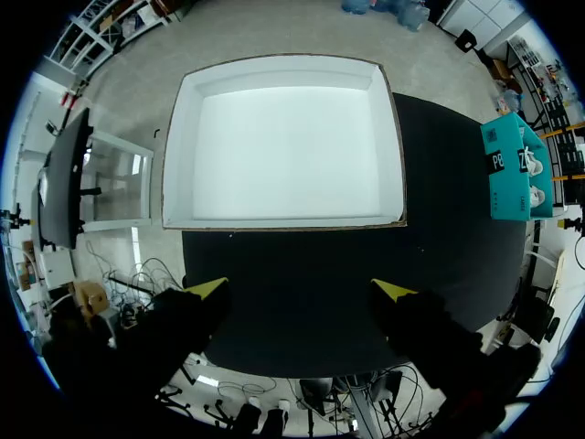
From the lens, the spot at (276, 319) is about 36.1 cm away.
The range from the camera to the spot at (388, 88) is 24.8 cm.
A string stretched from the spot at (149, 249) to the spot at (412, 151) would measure 167.9 cm.
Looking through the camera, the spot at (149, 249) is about 116.9 cm away.
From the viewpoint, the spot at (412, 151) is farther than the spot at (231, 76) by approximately 6.1 cm.
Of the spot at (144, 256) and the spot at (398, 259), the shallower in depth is the spot at (398, 259).
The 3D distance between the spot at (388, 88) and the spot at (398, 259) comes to 32.9 cm.
